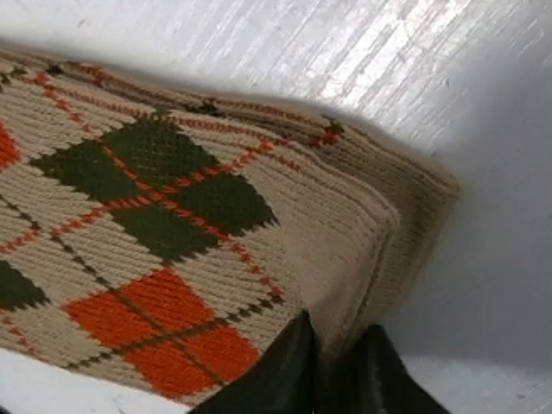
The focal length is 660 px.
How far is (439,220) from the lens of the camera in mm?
129

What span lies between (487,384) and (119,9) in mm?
113

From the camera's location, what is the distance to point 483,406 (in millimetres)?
143

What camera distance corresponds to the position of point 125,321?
16.6 centimetres

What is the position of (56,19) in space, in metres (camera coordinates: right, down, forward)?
(-0.047, -0.040, 0.152)

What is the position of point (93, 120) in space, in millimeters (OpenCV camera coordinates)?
(-38, -18, 147)

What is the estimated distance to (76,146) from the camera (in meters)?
0.151

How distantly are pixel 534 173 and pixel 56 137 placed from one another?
0.332ft

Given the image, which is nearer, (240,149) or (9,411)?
(240,149)

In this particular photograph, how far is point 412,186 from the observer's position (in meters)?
0.129

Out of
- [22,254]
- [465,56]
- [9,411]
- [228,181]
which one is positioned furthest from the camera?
[9,411]

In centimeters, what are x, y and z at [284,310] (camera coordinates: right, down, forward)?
(0.2, 2.3, 14.9)

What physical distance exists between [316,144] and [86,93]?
5.0 centimetres

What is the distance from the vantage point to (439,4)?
0.118m

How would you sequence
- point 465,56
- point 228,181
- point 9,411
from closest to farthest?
point 465,56 → point 228,181 → point 9,411

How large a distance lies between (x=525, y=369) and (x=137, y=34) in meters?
0.109

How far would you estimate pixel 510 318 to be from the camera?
133 millimetres

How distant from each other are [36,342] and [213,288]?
58 millimetres

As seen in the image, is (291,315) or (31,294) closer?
(291,315)

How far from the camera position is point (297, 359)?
0.378 ft

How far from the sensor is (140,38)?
0.145m

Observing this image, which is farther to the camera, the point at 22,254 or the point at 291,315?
the point at 22,254
